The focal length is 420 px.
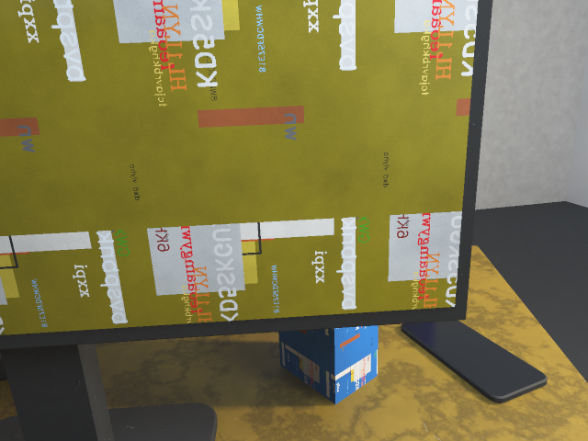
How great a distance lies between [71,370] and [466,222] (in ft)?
0.991

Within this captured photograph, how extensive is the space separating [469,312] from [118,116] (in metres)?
0.512

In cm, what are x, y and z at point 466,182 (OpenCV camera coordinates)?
(11.3, -2.5, 27.5)

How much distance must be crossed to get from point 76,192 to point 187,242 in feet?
0.245

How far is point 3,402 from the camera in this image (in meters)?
0.442

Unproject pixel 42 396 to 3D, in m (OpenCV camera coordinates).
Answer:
(-0.188, 0.132, 0.315)

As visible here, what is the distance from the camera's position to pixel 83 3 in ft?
0.768

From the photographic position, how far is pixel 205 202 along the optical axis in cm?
27.0

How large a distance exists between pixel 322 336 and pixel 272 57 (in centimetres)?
26.8

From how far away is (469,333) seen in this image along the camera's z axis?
0.515 metres

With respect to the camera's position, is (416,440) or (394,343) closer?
(416,440)

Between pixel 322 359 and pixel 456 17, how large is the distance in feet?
1.035

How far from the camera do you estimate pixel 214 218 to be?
0.895 ft

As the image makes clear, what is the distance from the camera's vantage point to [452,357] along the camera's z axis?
470 mm

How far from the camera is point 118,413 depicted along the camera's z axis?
0.405 meters

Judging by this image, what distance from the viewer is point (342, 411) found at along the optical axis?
0.410 m

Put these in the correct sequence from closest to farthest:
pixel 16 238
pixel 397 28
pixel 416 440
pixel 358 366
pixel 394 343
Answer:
pixel 397 28 < pixel 16 238 < pixel 416 440 < pixel 358 366 < pixel 394 343

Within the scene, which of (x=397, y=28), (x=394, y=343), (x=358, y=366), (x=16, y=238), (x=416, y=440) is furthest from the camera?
(x=394, y=343)

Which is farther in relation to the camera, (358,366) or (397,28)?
(358,366)

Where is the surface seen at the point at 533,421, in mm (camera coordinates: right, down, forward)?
(220, 185, 388)

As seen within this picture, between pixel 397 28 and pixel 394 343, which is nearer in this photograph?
pixel 397 28

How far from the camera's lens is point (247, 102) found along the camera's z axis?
0.254 metres

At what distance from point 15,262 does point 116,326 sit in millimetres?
77
